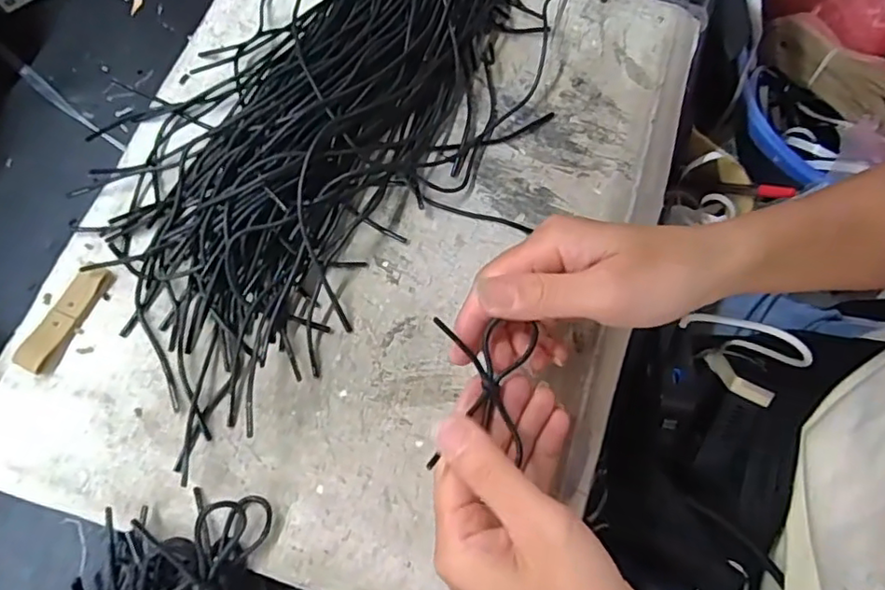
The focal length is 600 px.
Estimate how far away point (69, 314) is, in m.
0.311
